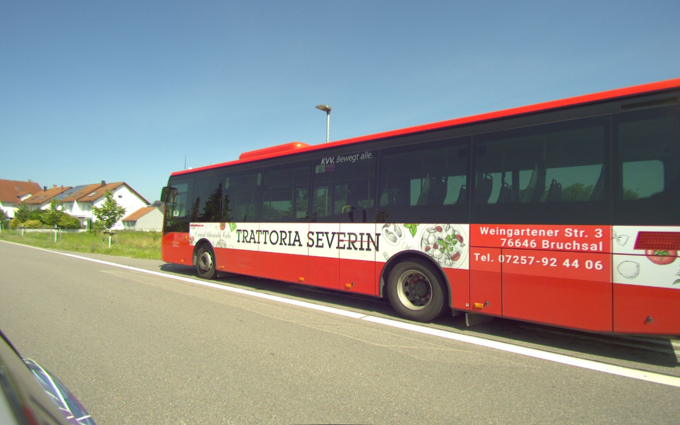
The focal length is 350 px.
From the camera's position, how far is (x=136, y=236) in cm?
6505

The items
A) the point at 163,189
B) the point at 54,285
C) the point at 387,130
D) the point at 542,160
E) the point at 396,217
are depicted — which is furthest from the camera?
the point at 163,189

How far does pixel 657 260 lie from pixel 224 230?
774cm

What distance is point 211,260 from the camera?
29.6ft

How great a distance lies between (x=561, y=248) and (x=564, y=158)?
259 cm

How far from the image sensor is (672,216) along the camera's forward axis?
352 cm

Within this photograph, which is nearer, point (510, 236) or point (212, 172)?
point (510, 236)

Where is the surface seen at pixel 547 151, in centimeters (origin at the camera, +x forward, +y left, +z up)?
(619, -373, 102)

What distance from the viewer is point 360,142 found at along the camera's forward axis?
20.1 feet

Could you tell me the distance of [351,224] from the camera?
19.9ft

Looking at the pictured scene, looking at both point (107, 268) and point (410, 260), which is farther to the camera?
point (107, 268)

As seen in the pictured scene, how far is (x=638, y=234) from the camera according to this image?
366cm

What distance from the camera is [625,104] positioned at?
381 centimetres

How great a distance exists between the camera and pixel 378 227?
18.8 feet

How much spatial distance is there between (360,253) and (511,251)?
7.62 ft

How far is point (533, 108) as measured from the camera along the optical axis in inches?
172

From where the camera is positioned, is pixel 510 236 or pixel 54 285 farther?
pixel 54 285

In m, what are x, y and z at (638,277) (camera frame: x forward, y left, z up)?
(3.63, -3.12, -0.66)

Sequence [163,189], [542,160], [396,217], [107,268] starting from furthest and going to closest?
[107,268], [163,189], [542,160], [396,217]

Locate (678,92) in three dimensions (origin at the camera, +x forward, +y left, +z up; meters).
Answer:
(3.59, -3.48, 1.17)

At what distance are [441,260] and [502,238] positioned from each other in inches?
37.3

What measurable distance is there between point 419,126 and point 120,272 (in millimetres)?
9679

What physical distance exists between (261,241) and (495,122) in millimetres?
5073
